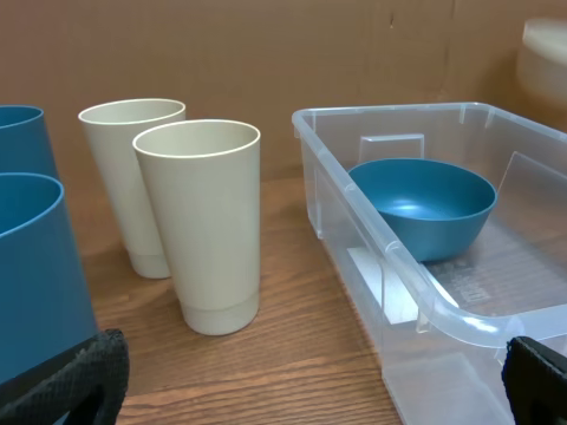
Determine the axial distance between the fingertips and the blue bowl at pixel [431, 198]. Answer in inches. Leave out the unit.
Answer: 15.0
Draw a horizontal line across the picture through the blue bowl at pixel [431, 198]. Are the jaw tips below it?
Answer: Yes.
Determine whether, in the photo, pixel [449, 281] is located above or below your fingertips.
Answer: Above.
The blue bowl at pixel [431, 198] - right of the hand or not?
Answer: Yes.
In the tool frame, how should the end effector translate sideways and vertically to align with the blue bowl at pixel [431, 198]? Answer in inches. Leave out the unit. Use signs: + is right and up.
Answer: 5.7, -5.0
